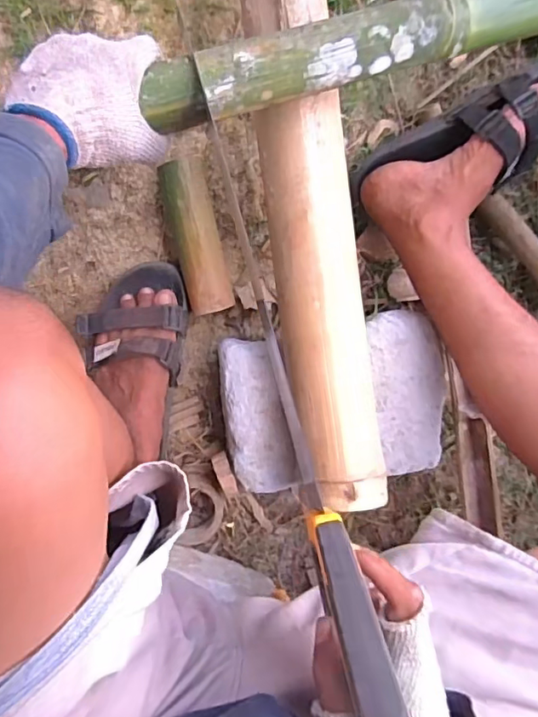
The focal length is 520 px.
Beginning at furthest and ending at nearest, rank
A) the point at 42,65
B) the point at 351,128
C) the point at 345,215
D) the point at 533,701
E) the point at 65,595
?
1. the point at 351,128
2. the point at 345,215
3. the point at 533,701
4. the point at 42,65
5. the point at 65,595

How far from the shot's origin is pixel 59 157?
36.5cm

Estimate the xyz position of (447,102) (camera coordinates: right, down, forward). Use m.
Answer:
(0.235, -0.342, 0.695)

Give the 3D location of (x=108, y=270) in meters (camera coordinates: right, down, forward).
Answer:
(-0.204, -0.113, 0.643)

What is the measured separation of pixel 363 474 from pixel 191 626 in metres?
0.210

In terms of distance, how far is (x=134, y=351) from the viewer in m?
0.584

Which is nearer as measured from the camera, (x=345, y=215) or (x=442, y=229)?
(x=345, y=215)

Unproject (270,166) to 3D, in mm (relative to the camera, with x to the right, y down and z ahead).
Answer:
(0, -196, 519)

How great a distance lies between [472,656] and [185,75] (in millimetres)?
529

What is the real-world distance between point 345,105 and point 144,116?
33.3 cm

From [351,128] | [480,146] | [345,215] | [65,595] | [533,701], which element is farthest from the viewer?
[351,128]

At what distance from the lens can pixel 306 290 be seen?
523 mm

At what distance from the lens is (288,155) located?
50.6cm

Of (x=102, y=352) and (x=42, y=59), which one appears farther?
(x=102, y=352)

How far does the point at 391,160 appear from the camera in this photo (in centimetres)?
64.2

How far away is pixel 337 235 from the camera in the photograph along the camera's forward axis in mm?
523

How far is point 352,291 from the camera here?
0.535m

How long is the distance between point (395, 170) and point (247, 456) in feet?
1.238

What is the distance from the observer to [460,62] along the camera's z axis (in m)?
0.697

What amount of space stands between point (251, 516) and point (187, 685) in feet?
0.968

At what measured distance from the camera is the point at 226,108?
44.6 centimetres

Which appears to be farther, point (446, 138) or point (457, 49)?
point (446, 138)

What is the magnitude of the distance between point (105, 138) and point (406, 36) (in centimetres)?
27.6
